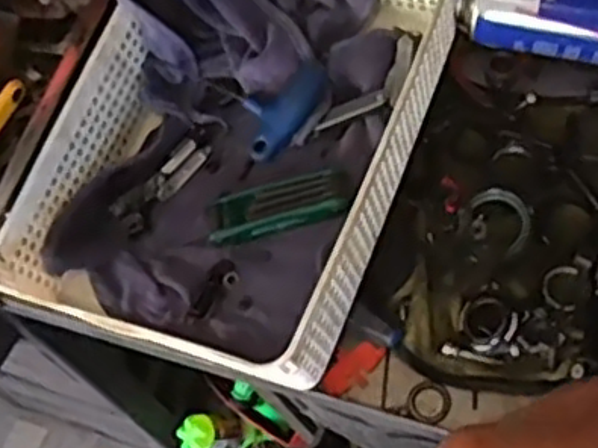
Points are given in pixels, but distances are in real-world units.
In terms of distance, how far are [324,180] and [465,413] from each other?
7.57 inches

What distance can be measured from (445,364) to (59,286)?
29.9 centimetres

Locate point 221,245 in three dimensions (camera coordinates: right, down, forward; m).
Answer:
(-0.056, 0.016, 0.661)

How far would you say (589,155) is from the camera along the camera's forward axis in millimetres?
647

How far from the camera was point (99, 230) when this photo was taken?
2.268ft

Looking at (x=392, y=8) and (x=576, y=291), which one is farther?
(x=392, y=8)

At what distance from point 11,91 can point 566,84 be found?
1.388 ft

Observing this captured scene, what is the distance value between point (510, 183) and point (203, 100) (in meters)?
0.253

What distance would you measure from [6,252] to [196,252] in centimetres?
13.3

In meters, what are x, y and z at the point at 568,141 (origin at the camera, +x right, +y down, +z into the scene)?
(0.207, -0.063, 0.662)

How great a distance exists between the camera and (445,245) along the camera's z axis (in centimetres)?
65.0

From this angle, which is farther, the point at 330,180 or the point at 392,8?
the point at 392,8

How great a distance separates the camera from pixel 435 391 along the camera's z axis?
0.617m

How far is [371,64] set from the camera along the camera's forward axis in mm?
668

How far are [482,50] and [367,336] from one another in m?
0.248

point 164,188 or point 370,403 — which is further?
point 164,188

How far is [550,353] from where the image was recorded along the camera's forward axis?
59.7 centimetres

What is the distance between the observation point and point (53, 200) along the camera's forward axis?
26.53 inches

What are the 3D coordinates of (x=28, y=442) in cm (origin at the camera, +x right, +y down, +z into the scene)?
(-46.2, 37.5, 157.3)

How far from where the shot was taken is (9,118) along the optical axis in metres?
0.683

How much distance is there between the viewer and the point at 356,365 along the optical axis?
2.079 feet
